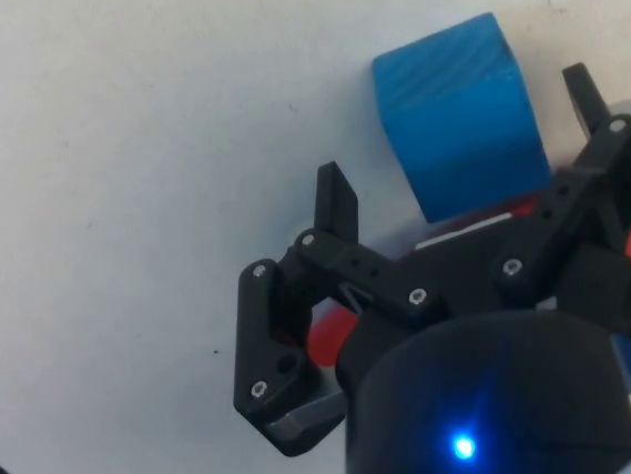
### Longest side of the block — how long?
6.7 cm

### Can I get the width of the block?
4.7 cm

